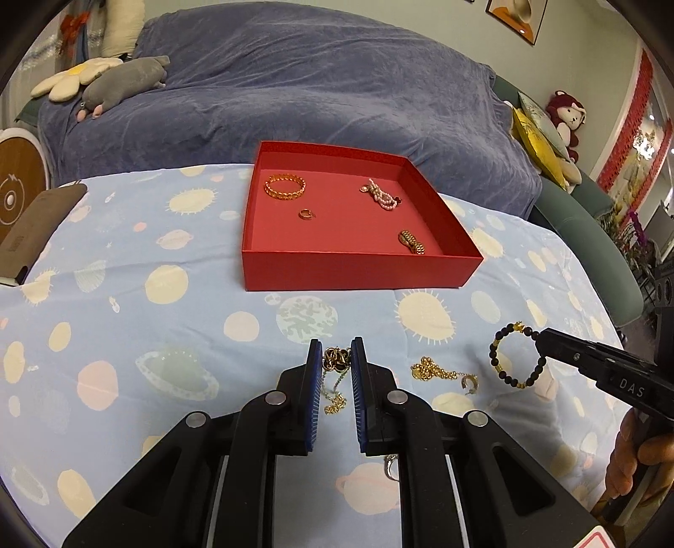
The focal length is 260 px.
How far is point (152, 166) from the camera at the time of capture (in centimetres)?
63.7

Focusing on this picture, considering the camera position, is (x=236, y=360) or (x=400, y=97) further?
(x=400, y=97)

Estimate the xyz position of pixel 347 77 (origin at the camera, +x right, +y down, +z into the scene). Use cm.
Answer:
(3.8, -88.5, 86.9)

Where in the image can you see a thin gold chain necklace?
(336, 382)

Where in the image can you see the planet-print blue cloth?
[127,295]

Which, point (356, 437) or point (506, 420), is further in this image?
point (506, 420)

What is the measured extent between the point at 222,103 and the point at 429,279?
2.718ft

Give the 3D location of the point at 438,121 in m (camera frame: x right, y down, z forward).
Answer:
(0.433, -0.699, 0.909)

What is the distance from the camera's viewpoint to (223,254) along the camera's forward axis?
0.800 ft

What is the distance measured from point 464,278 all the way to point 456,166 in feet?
2.482

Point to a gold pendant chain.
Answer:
[442,373]

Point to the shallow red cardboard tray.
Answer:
(358,270)

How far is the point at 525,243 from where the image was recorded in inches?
16.87

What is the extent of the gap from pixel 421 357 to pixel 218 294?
18.9 centimetres

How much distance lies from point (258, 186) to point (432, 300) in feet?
0.883

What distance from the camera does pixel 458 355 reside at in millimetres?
229

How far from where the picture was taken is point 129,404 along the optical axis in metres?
0.132

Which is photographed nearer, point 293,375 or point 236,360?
point 293,375

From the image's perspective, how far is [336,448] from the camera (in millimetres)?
157

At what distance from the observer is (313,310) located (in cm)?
22.7

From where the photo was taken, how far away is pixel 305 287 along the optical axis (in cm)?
23.4
